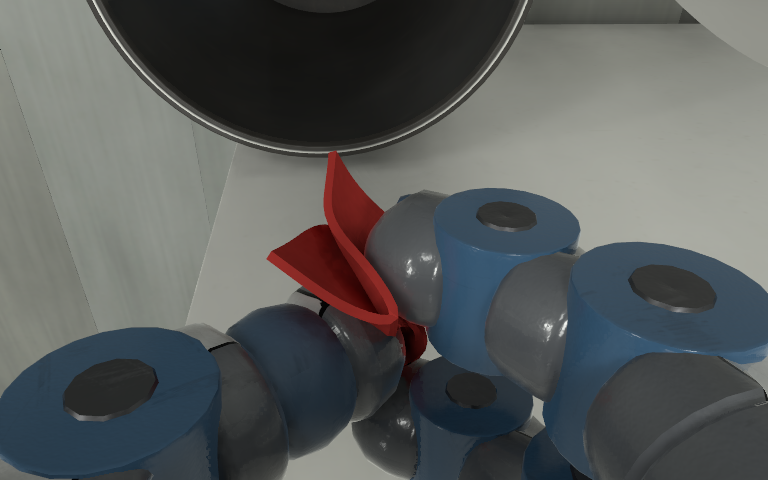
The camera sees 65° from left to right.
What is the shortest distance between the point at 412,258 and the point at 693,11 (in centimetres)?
24.4

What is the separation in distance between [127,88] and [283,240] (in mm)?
471

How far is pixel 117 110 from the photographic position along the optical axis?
0.710 m

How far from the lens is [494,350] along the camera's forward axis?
0.270 ft

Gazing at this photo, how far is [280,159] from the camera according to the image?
0.408m

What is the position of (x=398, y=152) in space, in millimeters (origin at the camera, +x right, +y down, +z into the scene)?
(10, -60, 419)

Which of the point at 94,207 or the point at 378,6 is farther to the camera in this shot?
the point at 94,207

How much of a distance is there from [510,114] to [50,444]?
44.8cm

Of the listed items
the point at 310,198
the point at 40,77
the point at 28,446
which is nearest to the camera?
the point at 28,446

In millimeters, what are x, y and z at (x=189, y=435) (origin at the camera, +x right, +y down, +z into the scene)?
(-22, 23, 70)

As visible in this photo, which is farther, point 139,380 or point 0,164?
point 0,164

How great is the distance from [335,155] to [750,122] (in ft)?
1.551

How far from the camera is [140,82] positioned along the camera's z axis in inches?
27.31

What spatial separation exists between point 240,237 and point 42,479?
0.273 m

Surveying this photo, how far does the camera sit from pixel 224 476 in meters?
0.078

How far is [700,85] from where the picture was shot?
53.6cm

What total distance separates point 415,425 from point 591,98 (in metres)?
0.463

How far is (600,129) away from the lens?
45.6 cm

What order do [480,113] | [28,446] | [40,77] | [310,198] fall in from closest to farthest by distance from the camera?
[28,446], [310,198], [480,113], [40,77]

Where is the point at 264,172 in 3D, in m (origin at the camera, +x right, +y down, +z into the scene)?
(-0.077, -0.044, 0.393)

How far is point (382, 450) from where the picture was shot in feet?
0.343

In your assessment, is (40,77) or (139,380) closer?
(139,380)

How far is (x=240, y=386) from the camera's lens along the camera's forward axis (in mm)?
80
